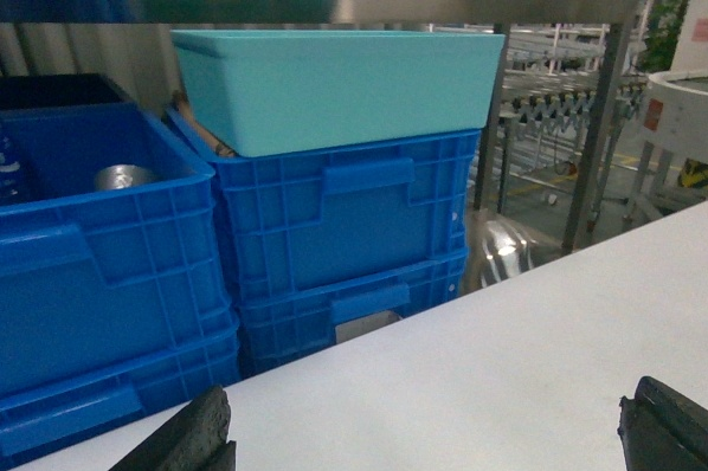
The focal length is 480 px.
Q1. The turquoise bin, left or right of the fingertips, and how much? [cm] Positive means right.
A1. -11.0

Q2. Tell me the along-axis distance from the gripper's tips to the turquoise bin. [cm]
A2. 38.4

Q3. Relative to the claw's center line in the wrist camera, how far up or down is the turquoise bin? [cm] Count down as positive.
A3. -0.9

